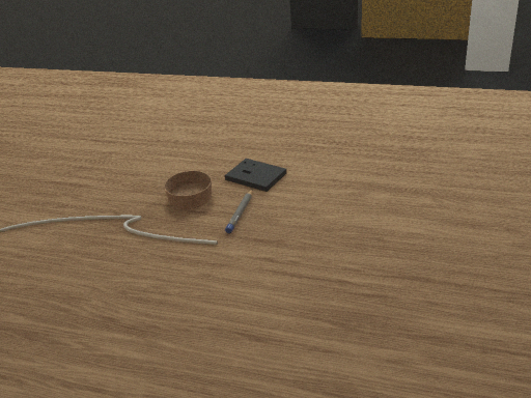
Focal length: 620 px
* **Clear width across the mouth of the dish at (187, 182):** 0.070 m
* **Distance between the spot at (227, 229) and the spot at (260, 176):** 0.140 m
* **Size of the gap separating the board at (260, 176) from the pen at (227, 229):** 0.009 m
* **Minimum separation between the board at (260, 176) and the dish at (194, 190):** 0.033 m
